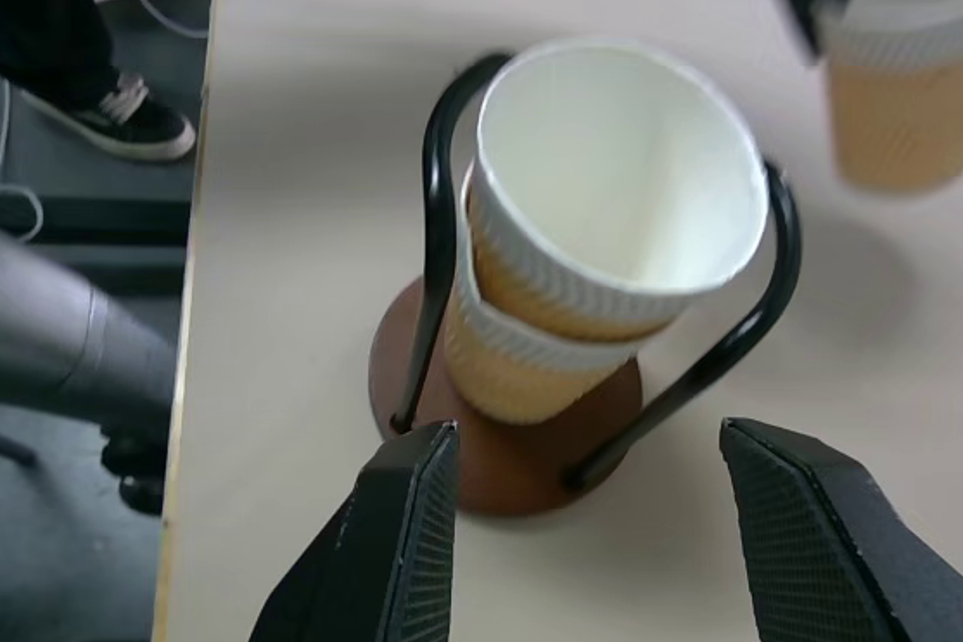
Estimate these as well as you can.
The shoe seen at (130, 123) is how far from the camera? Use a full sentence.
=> The distance between the lens and the shoe seen at (130, 123) is 107.9 cm.
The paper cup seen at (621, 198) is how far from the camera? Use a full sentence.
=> The distance between the lens and the paper cup seen at (621, 198) is 21.3 cm.
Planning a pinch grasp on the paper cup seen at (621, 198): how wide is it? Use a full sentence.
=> For the paper cup seen at (621, 198), the width is 7.3 cm.
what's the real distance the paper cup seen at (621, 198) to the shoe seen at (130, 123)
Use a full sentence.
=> The shoe seen at (130, 123) lies at a distance from the paper cup seen at (621, 198) of about 114.0 cm.
